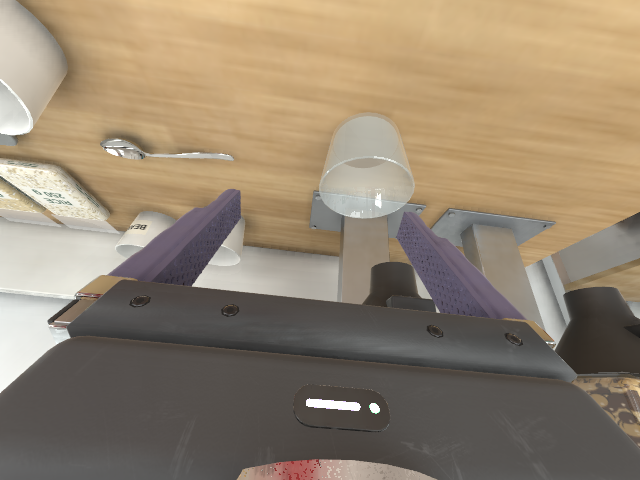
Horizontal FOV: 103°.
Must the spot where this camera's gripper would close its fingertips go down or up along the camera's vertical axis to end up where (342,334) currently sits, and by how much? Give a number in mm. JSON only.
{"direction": "down", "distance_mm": 46}

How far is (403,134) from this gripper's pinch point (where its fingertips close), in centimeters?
20.2

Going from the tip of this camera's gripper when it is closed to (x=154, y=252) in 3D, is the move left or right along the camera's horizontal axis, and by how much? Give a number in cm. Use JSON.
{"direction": "left", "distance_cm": 7.1}

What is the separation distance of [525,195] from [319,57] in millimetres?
380

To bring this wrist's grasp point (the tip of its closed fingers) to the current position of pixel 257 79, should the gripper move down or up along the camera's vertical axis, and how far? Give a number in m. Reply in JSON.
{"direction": "up", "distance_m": 0.159}

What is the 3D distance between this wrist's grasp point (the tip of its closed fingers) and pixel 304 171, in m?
0.219

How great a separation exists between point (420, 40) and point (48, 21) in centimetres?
36.4

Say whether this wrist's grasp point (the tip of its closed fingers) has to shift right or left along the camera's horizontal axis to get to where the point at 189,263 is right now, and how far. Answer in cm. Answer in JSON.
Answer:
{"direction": "left", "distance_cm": 6.4}

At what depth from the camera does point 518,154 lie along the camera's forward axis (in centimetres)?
34.5

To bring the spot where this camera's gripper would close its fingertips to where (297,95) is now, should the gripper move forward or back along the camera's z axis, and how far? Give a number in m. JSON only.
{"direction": "forward", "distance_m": 0.092}

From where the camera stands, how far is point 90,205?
0.505 metres

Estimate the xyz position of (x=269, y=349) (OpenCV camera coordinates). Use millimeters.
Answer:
(-12, 27, 63)

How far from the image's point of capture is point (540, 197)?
414mm

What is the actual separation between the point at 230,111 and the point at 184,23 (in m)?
0.092

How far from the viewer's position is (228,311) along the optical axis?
0.230 feet

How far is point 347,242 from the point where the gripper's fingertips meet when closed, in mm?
232

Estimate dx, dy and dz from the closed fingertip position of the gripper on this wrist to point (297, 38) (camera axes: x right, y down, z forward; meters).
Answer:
(-0.023, -0.175, 0.042)

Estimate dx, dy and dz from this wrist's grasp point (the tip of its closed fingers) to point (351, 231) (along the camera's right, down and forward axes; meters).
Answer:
(0.053, 0.006, 0.237)

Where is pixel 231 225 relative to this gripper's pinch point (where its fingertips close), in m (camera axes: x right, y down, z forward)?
(-0.065, 0.010, -0.024)

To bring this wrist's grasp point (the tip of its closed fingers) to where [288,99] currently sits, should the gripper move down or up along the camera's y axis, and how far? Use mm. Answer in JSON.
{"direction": "up", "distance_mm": 146}
